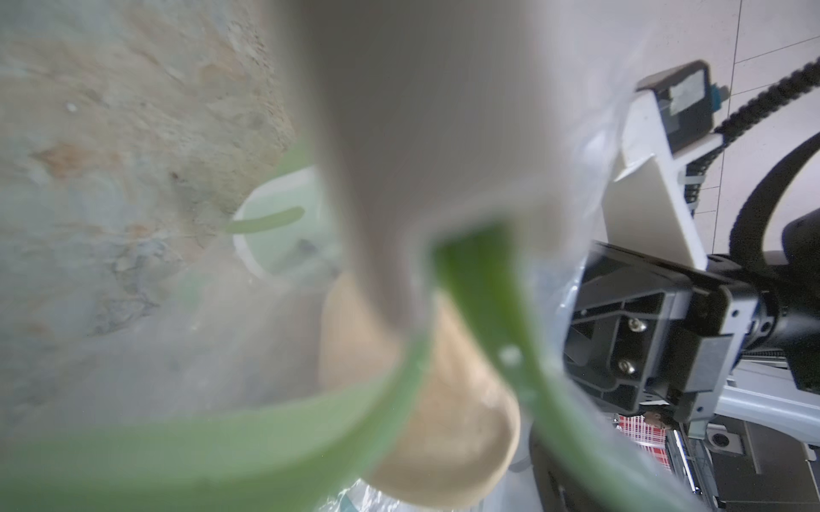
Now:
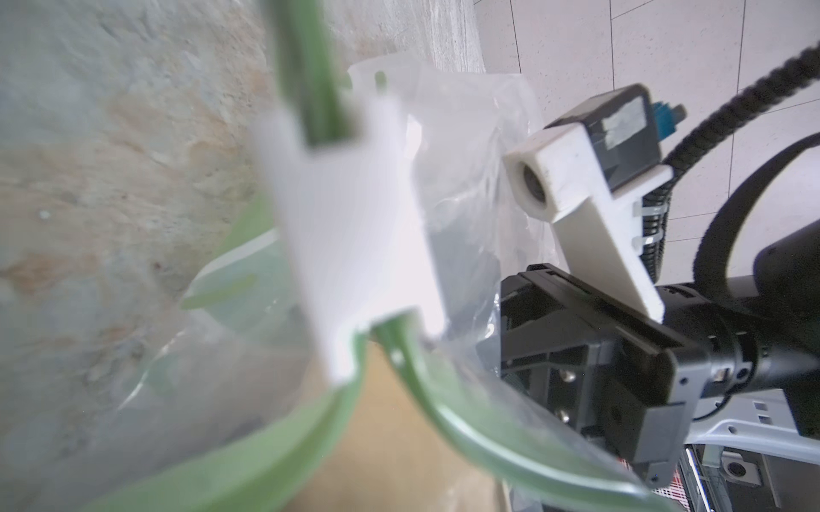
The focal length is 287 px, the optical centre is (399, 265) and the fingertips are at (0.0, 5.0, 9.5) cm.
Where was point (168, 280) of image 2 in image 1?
[185, 191]
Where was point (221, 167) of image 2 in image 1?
[231, 92]
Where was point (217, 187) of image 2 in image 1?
[228, 111]
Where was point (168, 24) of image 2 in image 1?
out of view
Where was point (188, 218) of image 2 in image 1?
[201, 136]
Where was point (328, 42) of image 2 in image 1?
out of view
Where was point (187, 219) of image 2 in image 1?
[201, 137]
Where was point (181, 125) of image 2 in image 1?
[193, 45]
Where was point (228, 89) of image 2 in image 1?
[236, 17]
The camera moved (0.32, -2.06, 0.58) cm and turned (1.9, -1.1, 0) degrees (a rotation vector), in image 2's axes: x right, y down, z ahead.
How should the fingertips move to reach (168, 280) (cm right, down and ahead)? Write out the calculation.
In image 1: (185, 191)
Lens distortion: small
With the camera's turn undone = (185, 191) rotated by (-1.9, 1.1, 0) degrees = (195, 202)
Parallax in y = 202 - 280 = -78 px
Pixels from centre = 202 - 265 = -63 px
Depth = (focal length · move down - pixels from centre · move ahead) / parallax = (287 · (-2.06) - (-63) · 0.58) / (-78) = (-591.22 - (-36.54)) / (-78) = -554.68 / (-78) = 7.1 cm
Right of the camera = (x - centre x) · depth / focal length = (168 - 399) · 7.1 / 287 = -5.7 cm
Down from the camera = (y - centre y) · depth / focal length = (280 - 265) · 7.1 / 287 = 0.4 cm
From the fingertips = (right, down, depth) - fingertips = (-5.7, 0.4, 7.1) - (0.0, 5.0, 9.5) = (-5.7, -4.6, -2.4) cm
Between the fingers? no
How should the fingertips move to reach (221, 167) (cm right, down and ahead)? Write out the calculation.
In image 1: (231, 92)
Lens distortion: small, but non-square pixels can throw off triangulation
Depth by eye ≈ 9.0 cm
Right of the camera ≈ -5.6 cm
Down from the camera ≈ -2.9 cm
From the fingertips = (right, down, depth) - fingertips = (-5.6, -2.9, 9.0) - (0.0, 5.0, 9.5) = (-5.6, -7.9, -0.5) cm
Between the fingers? no
